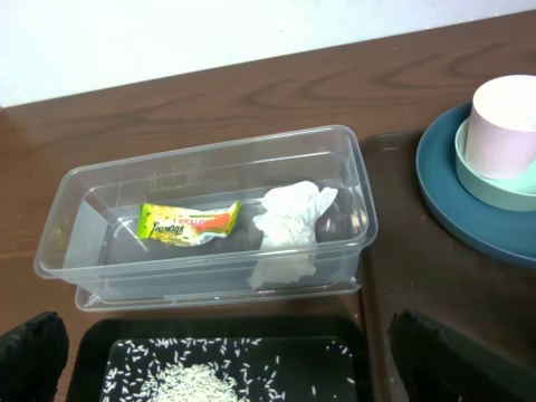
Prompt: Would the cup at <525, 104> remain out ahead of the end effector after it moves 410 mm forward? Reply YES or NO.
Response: NO.

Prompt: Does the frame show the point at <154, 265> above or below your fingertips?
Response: Above.

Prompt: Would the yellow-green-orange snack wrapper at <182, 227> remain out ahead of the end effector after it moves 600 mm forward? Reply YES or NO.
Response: NO.

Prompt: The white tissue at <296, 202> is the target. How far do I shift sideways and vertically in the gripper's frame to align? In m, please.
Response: 0.077 m right and 0.102 m down.

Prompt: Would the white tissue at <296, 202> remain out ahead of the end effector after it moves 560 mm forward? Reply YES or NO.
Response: NO.

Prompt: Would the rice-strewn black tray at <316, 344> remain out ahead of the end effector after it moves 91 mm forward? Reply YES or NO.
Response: YES.

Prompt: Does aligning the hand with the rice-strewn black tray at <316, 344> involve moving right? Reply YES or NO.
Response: YES.

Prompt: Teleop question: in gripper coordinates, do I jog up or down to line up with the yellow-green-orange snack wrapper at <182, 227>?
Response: Down.

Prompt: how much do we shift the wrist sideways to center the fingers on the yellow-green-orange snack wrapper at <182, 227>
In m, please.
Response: 0.050 m left.

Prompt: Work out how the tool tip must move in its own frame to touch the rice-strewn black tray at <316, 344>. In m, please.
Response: 0.086 m right, 0.198 m down and 0.176 m forward.

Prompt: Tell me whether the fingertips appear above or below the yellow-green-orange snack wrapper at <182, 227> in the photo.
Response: Below.

